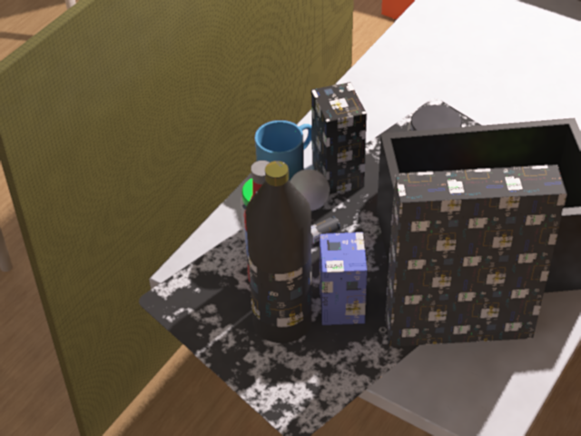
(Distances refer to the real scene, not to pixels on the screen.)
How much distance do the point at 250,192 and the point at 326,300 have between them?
215 mm

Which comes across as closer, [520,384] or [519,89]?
[520,384]

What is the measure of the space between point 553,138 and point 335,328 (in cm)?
44.8

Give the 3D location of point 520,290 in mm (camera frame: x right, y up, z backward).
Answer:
(318, -100, -1517)

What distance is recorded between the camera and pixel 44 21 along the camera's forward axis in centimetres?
332.8

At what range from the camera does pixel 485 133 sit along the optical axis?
166.7 centimetres

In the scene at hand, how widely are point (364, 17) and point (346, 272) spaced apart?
190.0 centimetres

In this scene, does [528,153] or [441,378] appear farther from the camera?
[528,153]

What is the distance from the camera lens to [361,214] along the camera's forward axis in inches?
70.05

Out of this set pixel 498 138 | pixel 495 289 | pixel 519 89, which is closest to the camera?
pixel 495 289

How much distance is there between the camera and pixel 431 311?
153.9 centimetres

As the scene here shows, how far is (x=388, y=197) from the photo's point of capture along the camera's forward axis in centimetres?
164.3

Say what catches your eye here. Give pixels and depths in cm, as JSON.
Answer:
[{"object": "bottle", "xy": [280, 258], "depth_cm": 146.7}]

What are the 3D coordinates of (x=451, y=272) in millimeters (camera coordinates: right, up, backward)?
(218, -73, -1480)

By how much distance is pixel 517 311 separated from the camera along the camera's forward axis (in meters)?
1.550

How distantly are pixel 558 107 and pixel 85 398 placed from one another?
1.073 meters

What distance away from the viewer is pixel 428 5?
217.3 cm

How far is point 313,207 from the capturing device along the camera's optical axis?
1758 millimetres
